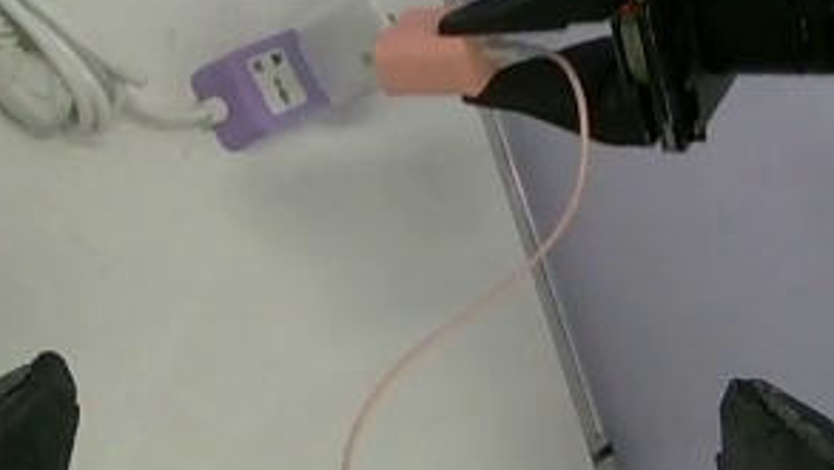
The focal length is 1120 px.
**In a left-right flipped copy of this picture, which side would the purple power strip be on relative to the pink plug, left or right?**
right

**To keep a napkin apart from the purple power strip, which side of the photo, right or left, should it be placed on?**
right

